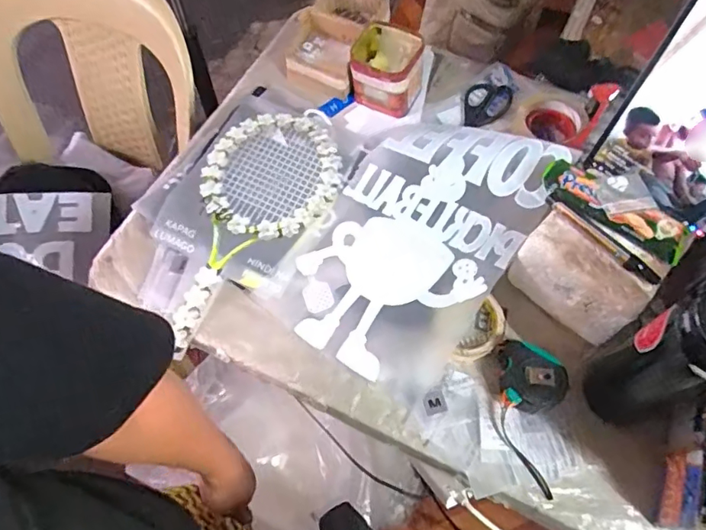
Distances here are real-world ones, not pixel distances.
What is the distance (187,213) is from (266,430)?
1.781 ft

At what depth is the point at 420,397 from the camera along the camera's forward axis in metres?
0.604

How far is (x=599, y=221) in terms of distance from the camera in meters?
0.572

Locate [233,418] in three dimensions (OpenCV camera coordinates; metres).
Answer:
(-0.229, 0.297, 1.014)

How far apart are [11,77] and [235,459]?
1.061 m

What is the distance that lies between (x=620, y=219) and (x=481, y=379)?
239mm

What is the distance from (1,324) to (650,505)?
626 millimetres

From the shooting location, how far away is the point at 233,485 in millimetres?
562

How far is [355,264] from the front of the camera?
66.6 cm

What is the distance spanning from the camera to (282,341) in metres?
0.634

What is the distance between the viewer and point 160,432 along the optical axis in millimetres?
405

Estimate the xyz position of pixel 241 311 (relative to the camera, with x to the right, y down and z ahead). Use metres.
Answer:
(-0.137, 0.058, 0.649)

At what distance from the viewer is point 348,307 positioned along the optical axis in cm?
63.8

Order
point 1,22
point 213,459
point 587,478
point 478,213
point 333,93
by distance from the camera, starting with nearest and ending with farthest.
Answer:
1. point 213,459
2. point 587,478
3. point 478,213
4. point 333,93
5. point 1,22

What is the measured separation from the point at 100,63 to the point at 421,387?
0.839 meters

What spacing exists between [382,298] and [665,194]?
34.5 centimetres

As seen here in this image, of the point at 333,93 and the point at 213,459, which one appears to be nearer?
the point at 213,459

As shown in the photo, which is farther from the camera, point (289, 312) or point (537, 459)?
point (289, 312)

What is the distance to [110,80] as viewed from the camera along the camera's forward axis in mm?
1005

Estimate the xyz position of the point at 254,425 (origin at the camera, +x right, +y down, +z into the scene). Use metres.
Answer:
(-0.194, 0.317, 1.036)

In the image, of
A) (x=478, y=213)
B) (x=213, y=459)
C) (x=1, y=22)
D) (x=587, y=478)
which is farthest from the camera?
(x=1, y=22)

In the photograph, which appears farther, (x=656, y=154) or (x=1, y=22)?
(x=1, y=22)

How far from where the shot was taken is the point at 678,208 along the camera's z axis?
0.579 meters
